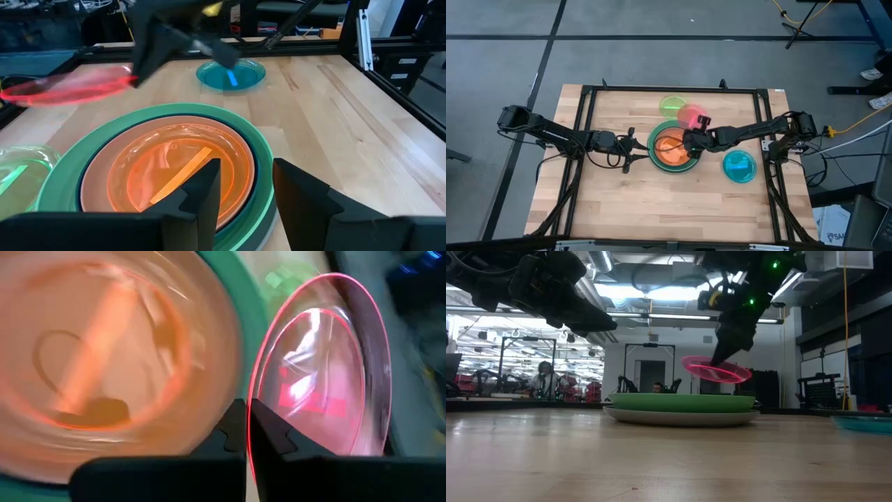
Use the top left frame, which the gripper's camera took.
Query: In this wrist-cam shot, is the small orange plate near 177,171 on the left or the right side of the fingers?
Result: I'd say left.
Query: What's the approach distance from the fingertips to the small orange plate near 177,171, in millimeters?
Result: The small orange plate near 177,171 is 140 mm ahead.
